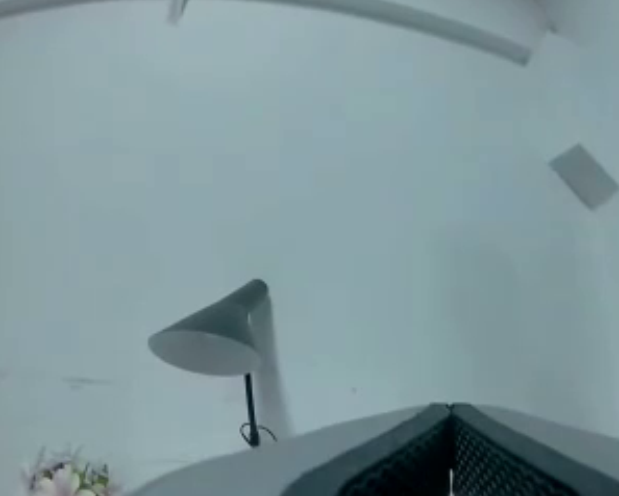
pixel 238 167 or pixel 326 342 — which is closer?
pixel 326 342

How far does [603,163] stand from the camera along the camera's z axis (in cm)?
64.0

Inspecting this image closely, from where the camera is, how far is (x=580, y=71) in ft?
2.42

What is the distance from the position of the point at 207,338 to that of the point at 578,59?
135.1cm

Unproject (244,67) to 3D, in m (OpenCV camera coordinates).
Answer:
(-0.201, -0.476, 0.837)

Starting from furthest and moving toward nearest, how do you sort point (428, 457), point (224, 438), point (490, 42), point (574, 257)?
point (490, 42)
point (574, 257)
point (224, 438)
point (428, 457)

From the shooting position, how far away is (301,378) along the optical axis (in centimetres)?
62.8

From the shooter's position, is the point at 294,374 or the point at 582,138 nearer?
the point at 294,374

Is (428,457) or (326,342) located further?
(326,342)

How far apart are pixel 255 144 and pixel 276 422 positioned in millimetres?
601

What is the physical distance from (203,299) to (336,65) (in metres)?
0.70

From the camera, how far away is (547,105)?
0.87 meters

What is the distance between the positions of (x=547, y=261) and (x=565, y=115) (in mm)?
575

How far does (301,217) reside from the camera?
2.362ft

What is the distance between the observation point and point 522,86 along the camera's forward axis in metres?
0.88

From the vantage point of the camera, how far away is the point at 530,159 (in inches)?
31.03

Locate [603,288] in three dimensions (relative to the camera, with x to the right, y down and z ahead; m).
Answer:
(0.876, 0.130, 0.667)

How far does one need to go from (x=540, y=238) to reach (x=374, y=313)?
53.4 cm

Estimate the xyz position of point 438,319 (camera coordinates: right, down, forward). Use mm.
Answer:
(281, 166, 656)

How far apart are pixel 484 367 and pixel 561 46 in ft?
3.97

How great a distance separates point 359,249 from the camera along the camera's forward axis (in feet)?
2.30

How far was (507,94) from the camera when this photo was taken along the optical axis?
86.5 centimetres

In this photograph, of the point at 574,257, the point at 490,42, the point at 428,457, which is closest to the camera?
the point at 428,457
